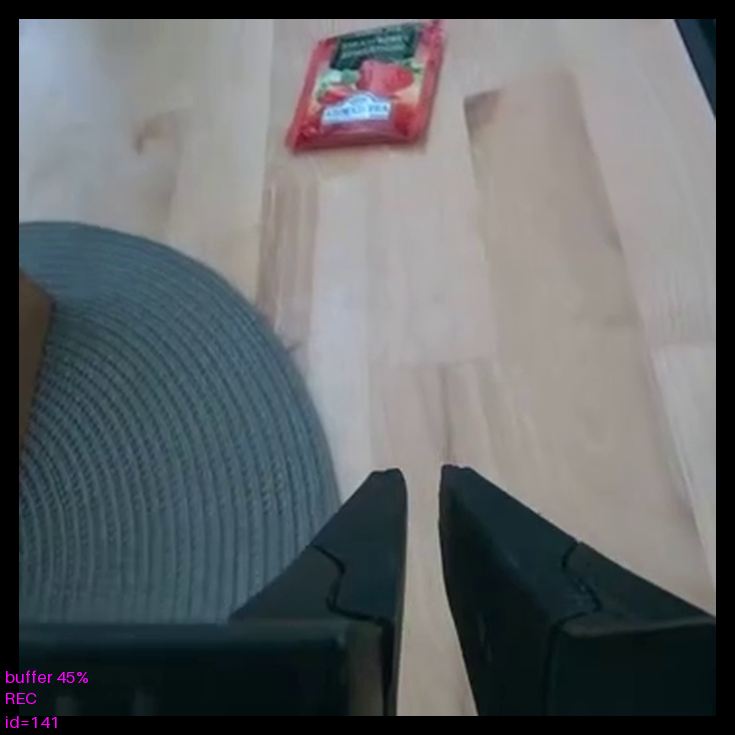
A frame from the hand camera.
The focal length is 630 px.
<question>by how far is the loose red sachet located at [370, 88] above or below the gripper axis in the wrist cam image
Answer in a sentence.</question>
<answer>The vertical component of the loose red sachet located at [370, 88]'s offset from the gripper axis, in the wrist image, is 0.081 metres up.</answer>
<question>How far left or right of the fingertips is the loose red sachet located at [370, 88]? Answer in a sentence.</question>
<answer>The left/right gap between the gripper fingers and the loose red sachet located at [370, 88] measures 0.005 metres to the left.</answer>
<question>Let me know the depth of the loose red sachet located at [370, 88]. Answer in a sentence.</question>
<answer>The loose red sachet located at [370, 88] appears at a camera distance of 0.289 metres.</answer>
